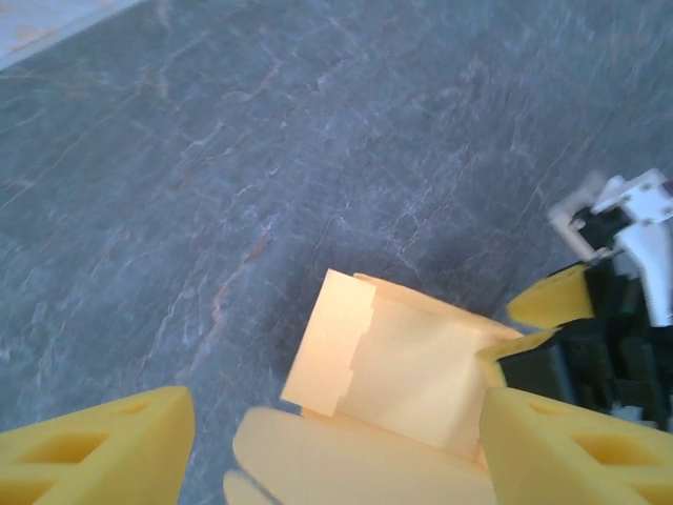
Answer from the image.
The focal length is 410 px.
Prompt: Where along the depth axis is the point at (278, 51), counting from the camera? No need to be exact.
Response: Close to 37 centimeters.

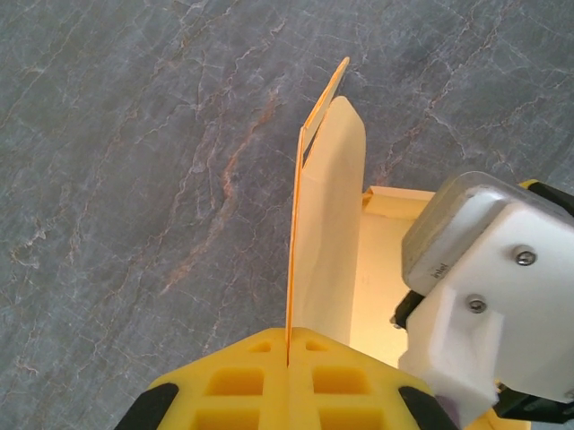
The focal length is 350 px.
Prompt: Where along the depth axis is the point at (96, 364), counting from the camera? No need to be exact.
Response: Close to 28 centimeters.

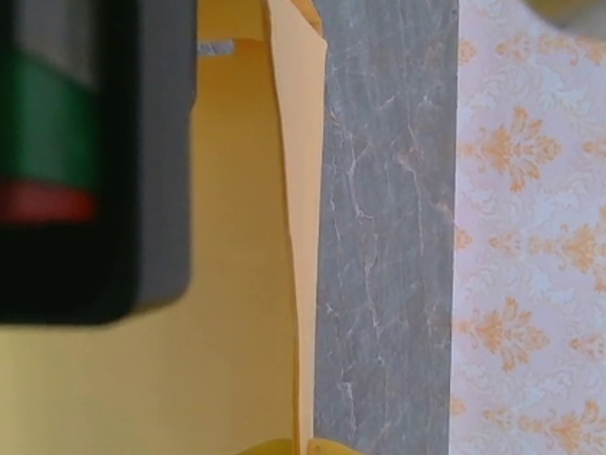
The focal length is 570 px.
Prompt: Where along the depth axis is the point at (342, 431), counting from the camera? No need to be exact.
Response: Close to 31 centimeters.

